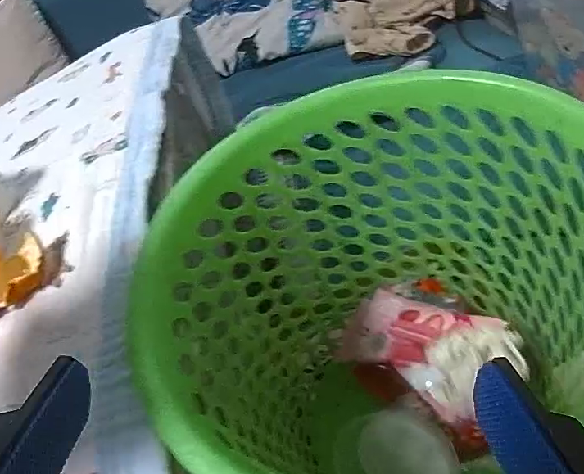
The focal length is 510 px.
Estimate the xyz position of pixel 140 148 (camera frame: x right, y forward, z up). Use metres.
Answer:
(-0.115, 0.369, 0.067)

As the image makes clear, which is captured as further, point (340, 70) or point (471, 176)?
point (340, 70)

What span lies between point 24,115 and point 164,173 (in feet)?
1.047

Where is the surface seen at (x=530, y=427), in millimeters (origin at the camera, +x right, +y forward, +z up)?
(46, 85, -37)

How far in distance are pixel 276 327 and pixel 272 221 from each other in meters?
0.080

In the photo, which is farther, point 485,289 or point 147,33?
point 147,33

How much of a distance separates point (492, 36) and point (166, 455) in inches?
37.11

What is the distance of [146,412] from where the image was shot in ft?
0.682

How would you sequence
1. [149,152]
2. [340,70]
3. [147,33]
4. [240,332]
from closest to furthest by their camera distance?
[240,332] → [149,152] → [147,33] → [340,70]

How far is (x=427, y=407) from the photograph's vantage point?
34.1cm

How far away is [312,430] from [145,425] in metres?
0.216

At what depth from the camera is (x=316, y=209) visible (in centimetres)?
35.2

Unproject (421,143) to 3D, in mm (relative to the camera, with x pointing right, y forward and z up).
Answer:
(86, 326, 62)

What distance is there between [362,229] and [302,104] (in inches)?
4.35

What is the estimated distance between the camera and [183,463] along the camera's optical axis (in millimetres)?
174

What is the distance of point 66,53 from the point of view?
3.993ft

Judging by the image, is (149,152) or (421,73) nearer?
(421,73)

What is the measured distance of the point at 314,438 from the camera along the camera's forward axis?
38.2 cm

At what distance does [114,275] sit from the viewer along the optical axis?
0.279 meters

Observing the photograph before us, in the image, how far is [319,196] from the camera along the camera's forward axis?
34.7 centimetres

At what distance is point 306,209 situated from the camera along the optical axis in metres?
0.348

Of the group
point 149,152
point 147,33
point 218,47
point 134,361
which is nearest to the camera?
point 134,361

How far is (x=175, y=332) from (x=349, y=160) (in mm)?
167
